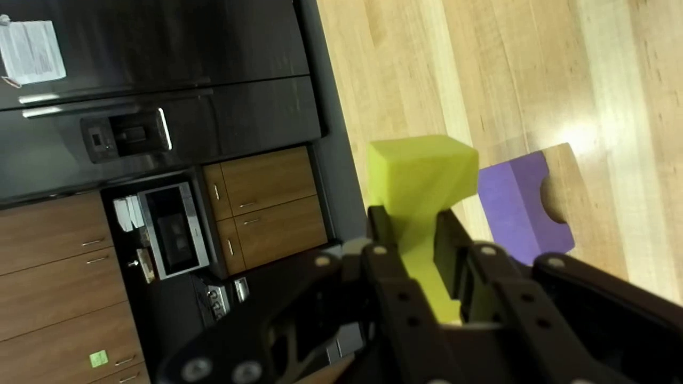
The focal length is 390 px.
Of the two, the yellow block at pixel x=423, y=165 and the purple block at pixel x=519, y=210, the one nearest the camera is the yellow block.
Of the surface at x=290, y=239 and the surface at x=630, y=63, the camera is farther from the surface at x=290, y=239.
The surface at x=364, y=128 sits 49.0 cm from the camera.
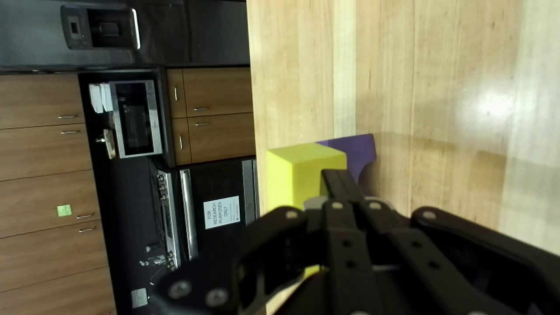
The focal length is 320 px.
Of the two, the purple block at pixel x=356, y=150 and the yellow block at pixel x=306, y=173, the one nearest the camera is the yellow block.
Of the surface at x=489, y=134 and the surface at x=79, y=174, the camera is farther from the surface at x=79, y=174.
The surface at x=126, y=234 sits 271.9 cm from the camera.
